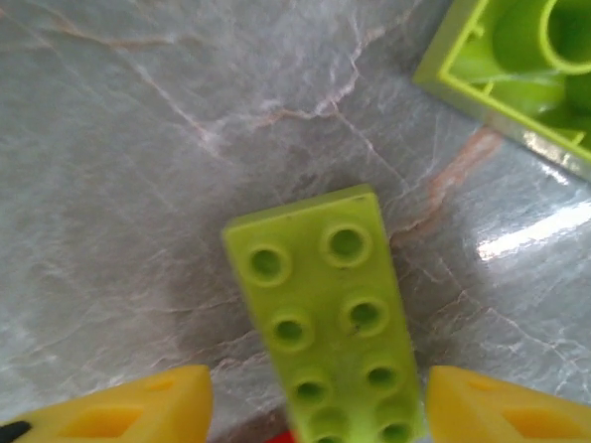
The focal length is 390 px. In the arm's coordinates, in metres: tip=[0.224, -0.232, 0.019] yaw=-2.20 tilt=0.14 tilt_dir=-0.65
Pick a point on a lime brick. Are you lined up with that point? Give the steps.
Lime brick: pixel (328, 319)
Spot straight below the gripper: (317, 383)
Offset right in the picture ≈ 0.002 m
Offset up in the picture ≈ 0.020 m
Picture right, in the arm's axes = (cos(yaw), sin(yaw)) = (cos(-2.20), sin(-2.20)) = (-0.589, -0.808)
Picture up, in the arm's axes = (-sin(yaw), cos(yaw)) = (0.808, -0.589)
Move = offset right × picture right + offset up × picture up = 0.002 × (-0.589, -0.808) + 0.020 × (0.808, -0.589) = (0.015, -0.013) m
Target = tip + move = (0.224, -0.232) + (0.015, -0.013) = (0.239, -0.245) m
Length of the move = √(0.015² + (-0.013)²) = 0.01985 m
Lined up (within 0.02 m)? 0.01985 < 0.02, so yes
